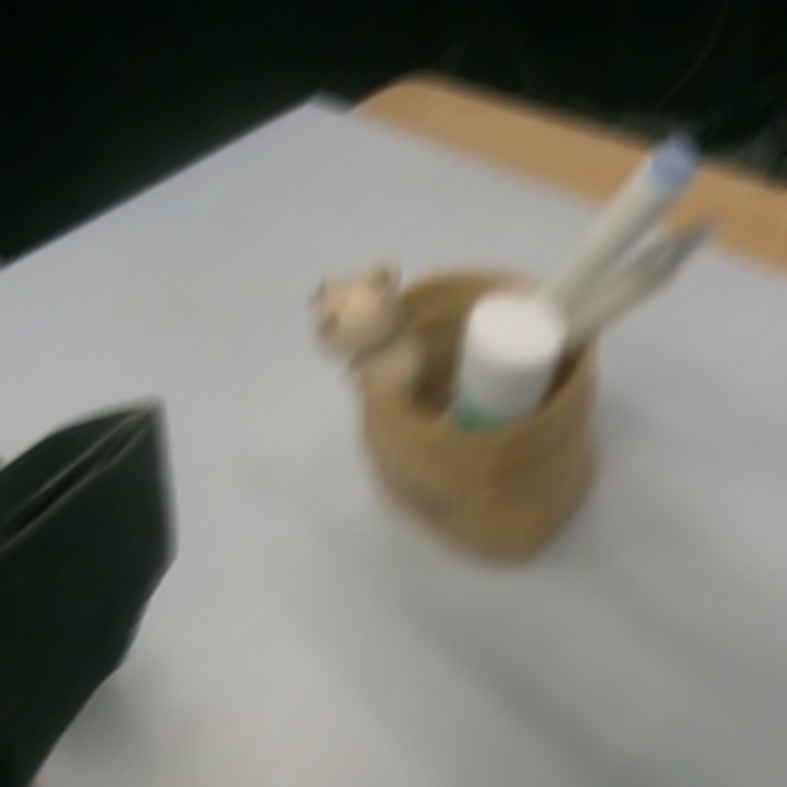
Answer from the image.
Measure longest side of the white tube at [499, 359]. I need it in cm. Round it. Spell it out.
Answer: four centimetres
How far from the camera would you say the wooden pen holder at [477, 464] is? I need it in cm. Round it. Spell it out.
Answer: twenty-one centimetres
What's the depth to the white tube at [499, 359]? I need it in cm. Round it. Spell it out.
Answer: eighteen centimetres
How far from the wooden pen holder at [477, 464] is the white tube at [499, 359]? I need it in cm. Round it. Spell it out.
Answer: four centimetres
